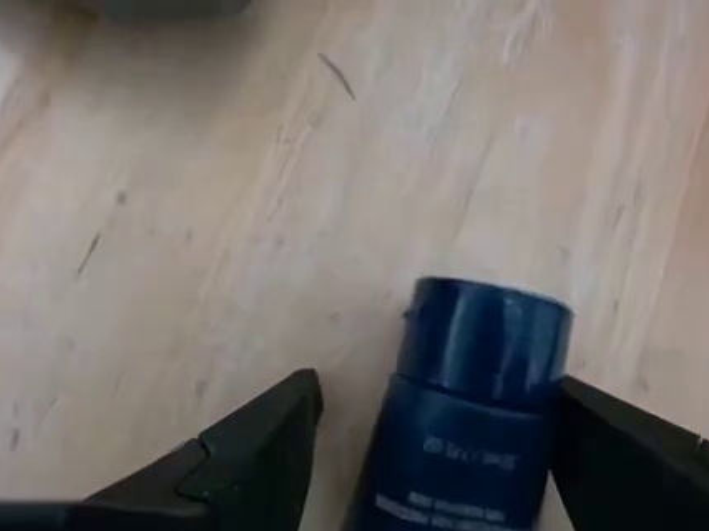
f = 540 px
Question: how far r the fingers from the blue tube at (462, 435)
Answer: 1.1 in

